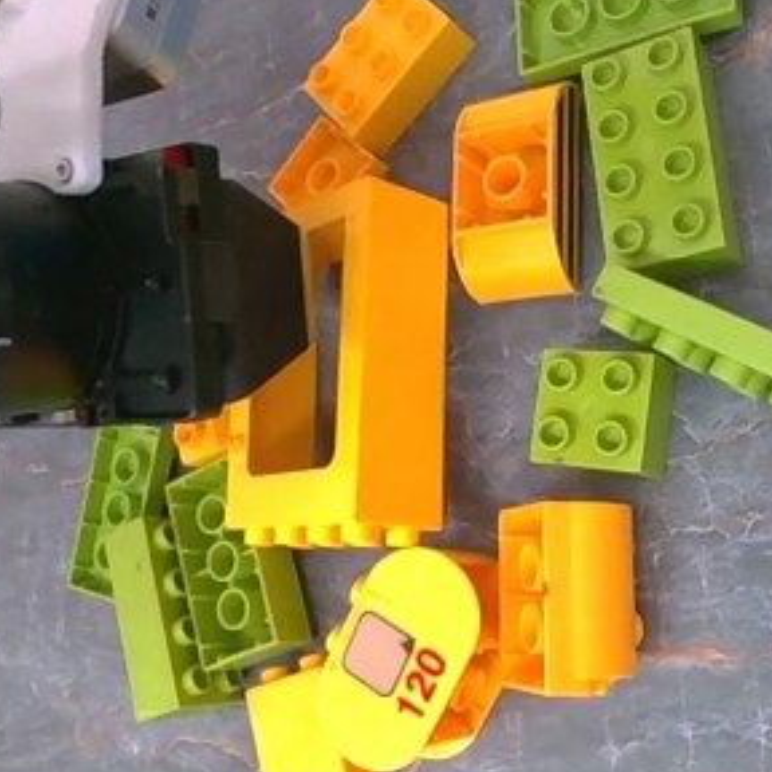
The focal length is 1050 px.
Someone named the side of the lime green brick near <604, 403> that the small lime-green plastic brick near <759, 363> is on and got it wrong. Which side did they name, right or left?
Left
Suppose the small lime-green plastic brick near <759, 363> stays put and the lime green brick near <604, 403> is blown toward it. Would the lime green brick near <604, 403> drift to the right in the photo?
Yes
